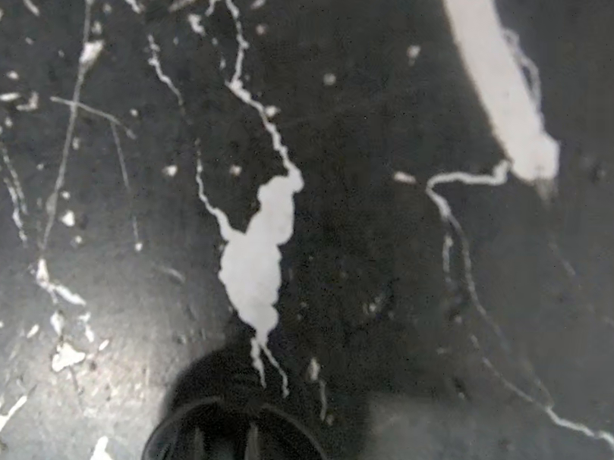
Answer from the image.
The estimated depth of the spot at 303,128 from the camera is 7.4 centimeters.
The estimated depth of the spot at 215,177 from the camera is 7.7 centimeters.
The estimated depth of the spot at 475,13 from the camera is 7.0 centimeters.
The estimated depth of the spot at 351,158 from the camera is 7.6 centimeters.
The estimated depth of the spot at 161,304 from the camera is 8.4 centimeters.
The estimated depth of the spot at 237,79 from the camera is 7.2 centimeters.
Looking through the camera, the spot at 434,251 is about 8.1 centimeters away.
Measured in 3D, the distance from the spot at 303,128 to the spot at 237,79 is 1.2 centimeters.
